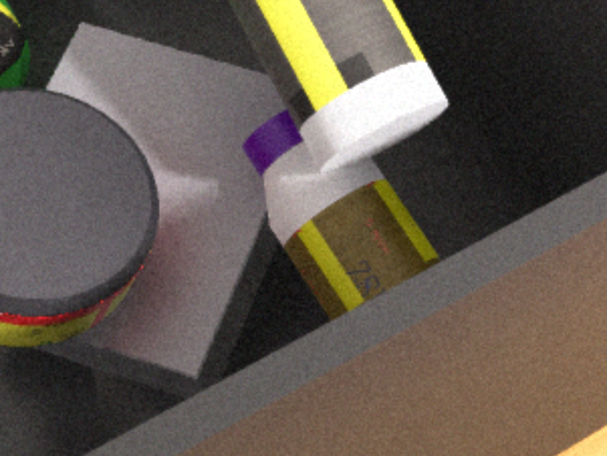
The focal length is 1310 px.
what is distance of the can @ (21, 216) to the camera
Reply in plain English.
Maybe 43.5 centimeters.
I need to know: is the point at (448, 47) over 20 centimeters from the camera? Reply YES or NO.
YES
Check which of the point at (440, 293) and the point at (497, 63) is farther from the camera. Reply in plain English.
The farther one is the point at (497, 63).
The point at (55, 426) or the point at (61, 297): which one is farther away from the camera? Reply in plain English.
Farther: the point at (55, 426)
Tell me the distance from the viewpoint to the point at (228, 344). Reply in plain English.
I'd estimate 48.6 centimeters.
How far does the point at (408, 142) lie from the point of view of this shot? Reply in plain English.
About 55.7 centimeters from the camera.
